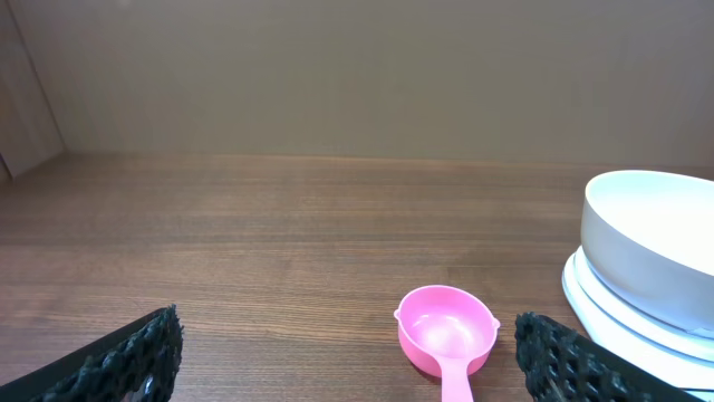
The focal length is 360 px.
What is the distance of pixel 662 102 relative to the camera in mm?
557

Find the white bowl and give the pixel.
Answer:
(653, 240)

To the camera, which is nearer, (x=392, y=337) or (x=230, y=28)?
(x=392, y=337)

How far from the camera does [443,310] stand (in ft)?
1.012

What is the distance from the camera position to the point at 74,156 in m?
0.604

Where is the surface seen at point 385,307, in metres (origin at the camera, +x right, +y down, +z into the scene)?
(0.025, 0.095, 0.326)

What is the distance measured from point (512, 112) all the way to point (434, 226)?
26.6 centimetres

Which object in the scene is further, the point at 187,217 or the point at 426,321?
the point at 187,217

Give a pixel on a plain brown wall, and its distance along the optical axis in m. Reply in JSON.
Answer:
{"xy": [357, 78], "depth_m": 0.556}

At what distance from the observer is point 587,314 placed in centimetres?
29.7

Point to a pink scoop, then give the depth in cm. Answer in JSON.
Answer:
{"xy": [446, 332], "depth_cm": 30.0}

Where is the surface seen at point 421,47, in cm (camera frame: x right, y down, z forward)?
(9.3, -22.7, 53.0)

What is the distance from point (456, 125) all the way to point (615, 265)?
365 mm

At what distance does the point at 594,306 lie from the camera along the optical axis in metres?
0.298

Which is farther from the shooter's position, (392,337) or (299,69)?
(299,69)

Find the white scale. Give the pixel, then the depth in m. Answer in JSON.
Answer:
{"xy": [625, 318], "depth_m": 0.276}

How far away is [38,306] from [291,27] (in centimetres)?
44.4

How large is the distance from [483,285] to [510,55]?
14.21 inches

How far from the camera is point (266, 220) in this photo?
446mm

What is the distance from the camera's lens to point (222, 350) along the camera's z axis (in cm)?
28.4

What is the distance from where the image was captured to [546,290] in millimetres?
347
